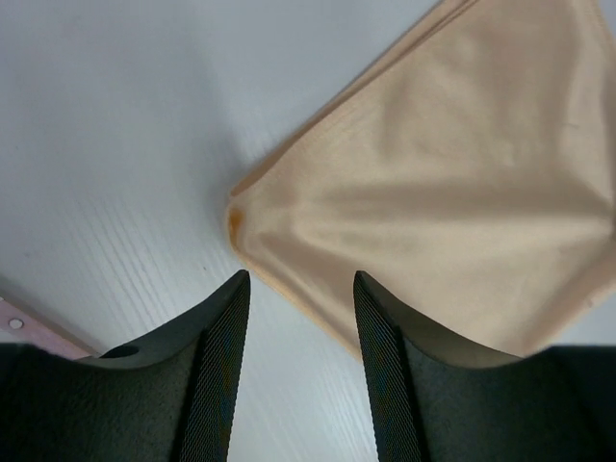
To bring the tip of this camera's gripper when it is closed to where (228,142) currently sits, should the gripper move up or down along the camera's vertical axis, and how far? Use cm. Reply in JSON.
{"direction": "up", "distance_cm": 6.5}

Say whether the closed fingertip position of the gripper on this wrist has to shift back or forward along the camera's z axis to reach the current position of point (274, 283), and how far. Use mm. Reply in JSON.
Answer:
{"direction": "forward", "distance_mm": 75}

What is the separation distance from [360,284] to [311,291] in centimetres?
9.9

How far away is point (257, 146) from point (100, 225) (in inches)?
3.50

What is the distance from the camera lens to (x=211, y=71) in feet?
0.604

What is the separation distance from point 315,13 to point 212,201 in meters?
0.109

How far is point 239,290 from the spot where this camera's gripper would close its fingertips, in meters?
0.032

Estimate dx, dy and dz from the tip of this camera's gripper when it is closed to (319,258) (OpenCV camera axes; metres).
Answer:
(0.009, -0.003, 0.079)

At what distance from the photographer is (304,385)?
25.2 cm

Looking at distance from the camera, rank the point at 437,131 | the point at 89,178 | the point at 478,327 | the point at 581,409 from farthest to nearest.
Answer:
1. the point at 478,327
2. the point at 437,131
3. the point at 89,178
4. the point at 581,409

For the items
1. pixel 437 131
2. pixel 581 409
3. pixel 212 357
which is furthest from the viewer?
pixel 437 131

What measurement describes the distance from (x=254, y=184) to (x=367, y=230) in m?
0.075

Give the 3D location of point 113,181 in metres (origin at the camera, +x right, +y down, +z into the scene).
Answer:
(-0.097, -0.025, 0.185)

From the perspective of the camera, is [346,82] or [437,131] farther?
[437,131]

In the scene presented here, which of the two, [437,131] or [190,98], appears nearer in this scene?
[190,98]

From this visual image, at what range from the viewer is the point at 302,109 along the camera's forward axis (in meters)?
0.201

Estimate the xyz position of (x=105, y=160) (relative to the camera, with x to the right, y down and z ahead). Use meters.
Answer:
(-0.098, -0.035, 0.181)

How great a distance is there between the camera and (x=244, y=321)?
0.135 m

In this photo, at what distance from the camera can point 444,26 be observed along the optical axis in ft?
0.688

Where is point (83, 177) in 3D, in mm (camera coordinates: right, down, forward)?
(-109, -27, 181)

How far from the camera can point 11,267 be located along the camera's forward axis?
0.182 m

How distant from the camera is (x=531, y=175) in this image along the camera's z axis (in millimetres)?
255

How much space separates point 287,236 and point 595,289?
264 mm

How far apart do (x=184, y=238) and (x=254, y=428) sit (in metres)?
0.139

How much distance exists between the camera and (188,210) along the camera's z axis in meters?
0.199

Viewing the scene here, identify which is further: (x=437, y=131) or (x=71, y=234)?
(x=437, y=131)

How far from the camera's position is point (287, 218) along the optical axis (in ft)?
0.708
